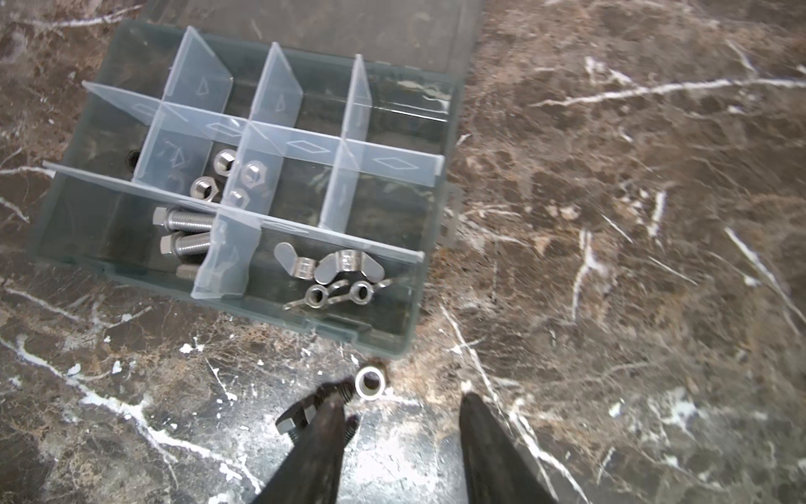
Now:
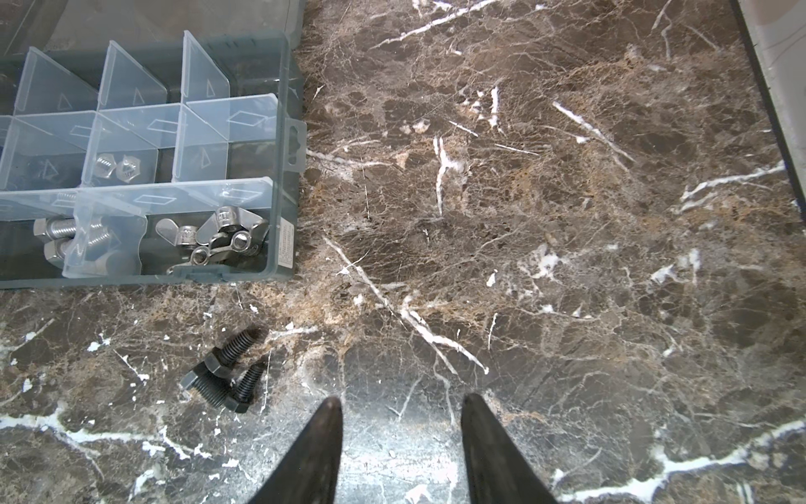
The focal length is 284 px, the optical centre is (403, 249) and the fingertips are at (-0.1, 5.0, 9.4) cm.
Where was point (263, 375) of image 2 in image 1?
[354, 436]
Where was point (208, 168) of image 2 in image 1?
[342, 205]
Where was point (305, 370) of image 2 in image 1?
[397, 443]
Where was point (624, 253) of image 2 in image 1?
[773, 426]
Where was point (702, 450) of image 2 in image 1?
out of view
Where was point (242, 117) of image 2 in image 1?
[391, 161]
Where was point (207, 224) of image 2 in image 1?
[326, 260]
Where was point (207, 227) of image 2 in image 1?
[327, 264]
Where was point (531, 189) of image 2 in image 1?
[680, 321]
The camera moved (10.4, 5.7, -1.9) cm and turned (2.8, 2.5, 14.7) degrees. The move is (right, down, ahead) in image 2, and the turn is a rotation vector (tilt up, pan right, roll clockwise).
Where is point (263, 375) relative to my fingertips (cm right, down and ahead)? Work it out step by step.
Match in image 1: (354, 436)
Lens distortion: small
Without the rotation = (354, 436) rotated by (-2.8, -2.5, -14.7) degrees = (392, 466)
Disparity in x = 392 - 263 = 129 px
Pixels from centre = 392 - 403 = -11 px
Depth = (focal length * move right - pixels from centre * move ahead) / disparity = (284 * 10.4 - (-11) * (-1.9)) / 129 = (2953.6 - 20.9) / 129 = 2932.7 / 129 = 22.7 cm
Right of the camera: about -11.3 cm
Down from the camera: about 9.5 cm
From the fingertips = (right, down, depth) - fingertips = (-11.3, 9.5, 22.7) - (-0.1, 5.0, 9.4) = (-11.2, 4.5, 13.3) cm
Would the fingertips close on that exact spot? no
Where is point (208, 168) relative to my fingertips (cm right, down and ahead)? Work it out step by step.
Match in image 1: (342, 205)
Lens distortion: small
Without the rotation = (342, 205) rotated by (-2.8, -2.5, -14.7) degrees = (322, 237)
Disparity in x = 322 - 208 = 114 px
Pixels from centre = 322 - 403 = -81 px
Depth = (focal length * move right - pixels from centre * move ahead) / disparity = (284 * 10.4 - (-81) * (-1.9)) / 114 = (2953.6 - 153.9) / 114 = 2799.7 / 114 = 24.6 cm
Right of the camera: about -17.0 cm
Down from the camera: about -6.6 cm
From the fingertips = (right, down, depth) - fingertips = (-17.0, -6.6, 24.6) - (-0.1, 5.0, 9.4) = (-16.9, -11.6, 15.2) cm
Would the fingertips close on that exact spot? no
